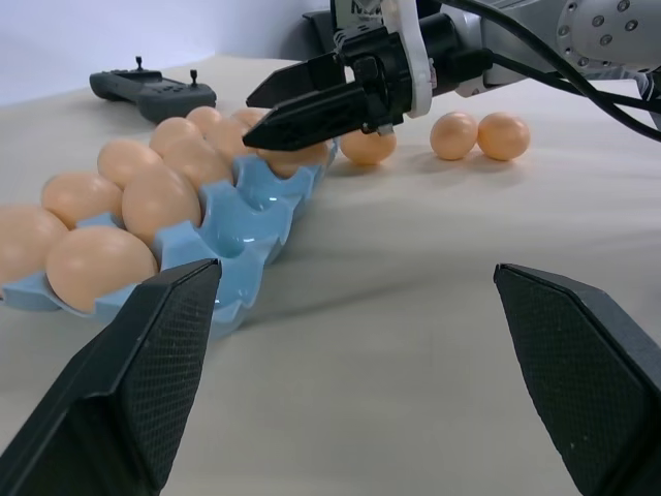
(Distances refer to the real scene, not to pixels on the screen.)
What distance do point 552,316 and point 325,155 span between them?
22.3 centimetres

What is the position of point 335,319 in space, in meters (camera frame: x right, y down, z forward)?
(0.003, 0.033, 0.199)

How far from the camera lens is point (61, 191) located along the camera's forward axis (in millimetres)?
200

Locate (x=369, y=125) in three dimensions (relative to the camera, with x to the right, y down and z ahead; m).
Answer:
(0.022, -0.071, 0.228)

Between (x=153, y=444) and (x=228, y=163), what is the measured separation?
0.724 ft

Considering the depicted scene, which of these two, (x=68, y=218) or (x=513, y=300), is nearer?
(x=513, y=300)

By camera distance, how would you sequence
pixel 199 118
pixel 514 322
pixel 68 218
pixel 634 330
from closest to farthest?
pixel 634 330 → pixel 514 322 → pixel 68 218 → pixel 199 118

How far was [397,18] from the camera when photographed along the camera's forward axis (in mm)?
211

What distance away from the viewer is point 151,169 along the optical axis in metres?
0.214

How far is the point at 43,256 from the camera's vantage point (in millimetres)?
178

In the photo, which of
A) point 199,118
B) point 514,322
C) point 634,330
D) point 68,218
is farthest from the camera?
point 199,118

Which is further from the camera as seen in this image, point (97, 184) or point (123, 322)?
point (97, 184)

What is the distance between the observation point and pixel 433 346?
182 millimetres

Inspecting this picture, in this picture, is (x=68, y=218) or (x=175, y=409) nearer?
(x=175, y=409)

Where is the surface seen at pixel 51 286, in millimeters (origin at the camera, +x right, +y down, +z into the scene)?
(-117, 15, 168)

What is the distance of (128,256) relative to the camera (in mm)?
174

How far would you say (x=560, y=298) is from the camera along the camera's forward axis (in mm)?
76

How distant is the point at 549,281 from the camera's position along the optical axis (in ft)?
0.266

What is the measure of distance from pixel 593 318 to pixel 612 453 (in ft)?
0.068

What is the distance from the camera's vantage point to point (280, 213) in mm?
218

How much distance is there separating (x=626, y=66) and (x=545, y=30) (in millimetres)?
51

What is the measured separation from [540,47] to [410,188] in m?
0.130

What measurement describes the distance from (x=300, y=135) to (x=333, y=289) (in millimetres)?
91
